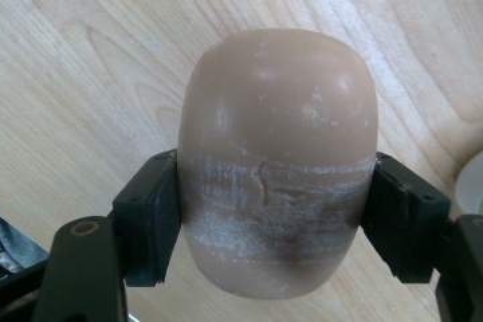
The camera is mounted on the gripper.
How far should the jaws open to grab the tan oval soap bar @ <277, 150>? Something like 5.6 centimeters.
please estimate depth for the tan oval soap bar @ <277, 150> I'd estimate 7.2 centimeters.
